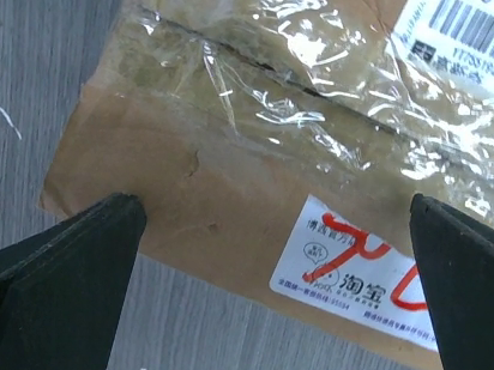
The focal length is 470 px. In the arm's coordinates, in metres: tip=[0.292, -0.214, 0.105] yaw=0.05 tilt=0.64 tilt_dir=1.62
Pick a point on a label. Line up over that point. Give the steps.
Label: pixel (337, 268)
Going straight down, the gripper lands at: (273, 202)
Gap right in the image ~ 0.021 m
Gap up in the image ~ -0.023 m
Image right, in the arm's axes = (cos(yaw), sin(yaw)) = (cos(0.05), sin(0.05)) = (0.999, 0.050)
Image up, in the arm's axes = (-sin(yaw), cos(yaw)) = (-0.050, 0.999)
Move = gap right * image right + gap up * image up = 0.021 * (0.999, 0.050) + (-0.023) * (-0.050, 0.999) = (0.022, -0.022) m
Target = tip + move = (0.292, -0.214) + (0.022, -0.022) = (0.314, -0.236) m
Length of the move = sqrt(0.022**2 + (-0.022)**2) = 0.031 m
Lined up already (within 0.02 m)? 0.031 >= 0.02, so no
